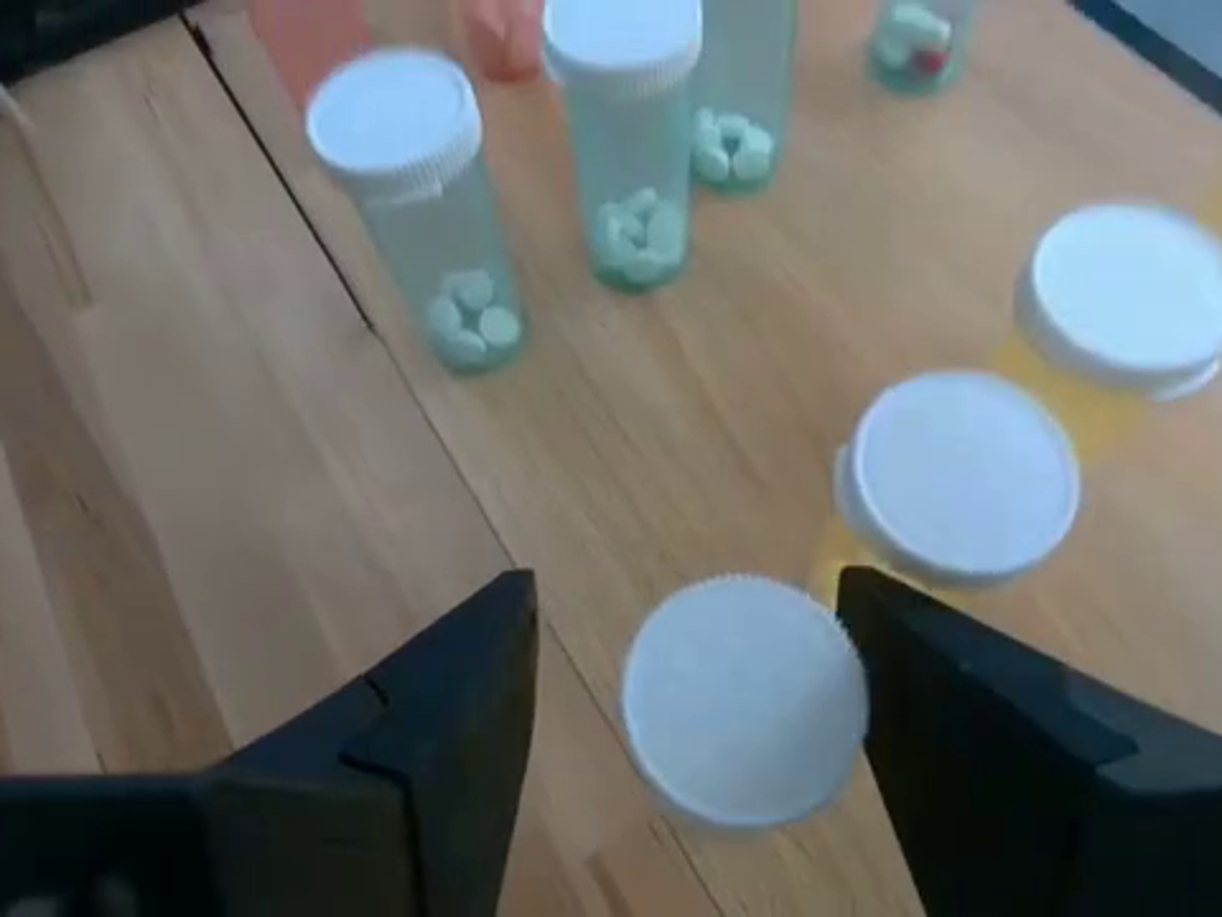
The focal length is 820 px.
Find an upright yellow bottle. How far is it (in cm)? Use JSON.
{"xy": [752, 701], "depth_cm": 8.3}
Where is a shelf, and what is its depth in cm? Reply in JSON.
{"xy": [632, 411], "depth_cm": 17.0}
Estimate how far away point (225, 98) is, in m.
0.432
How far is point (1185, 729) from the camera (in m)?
0.064
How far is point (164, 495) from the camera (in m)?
0.334
